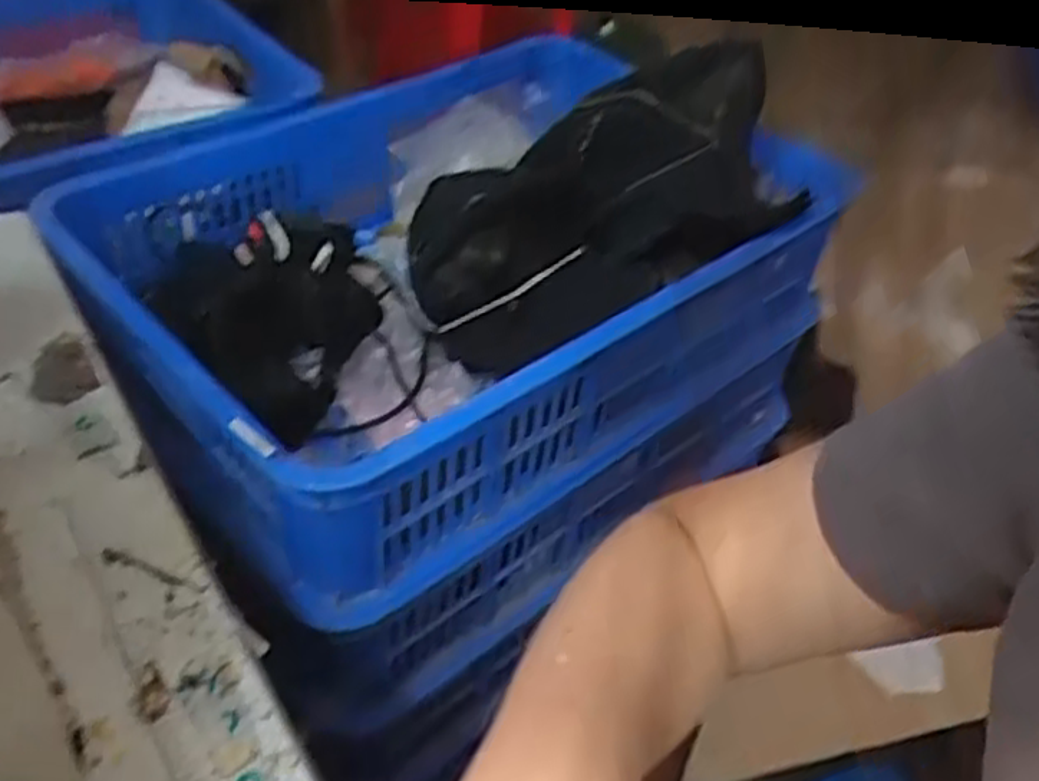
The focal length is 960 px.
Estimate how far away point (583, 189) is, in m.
0.711
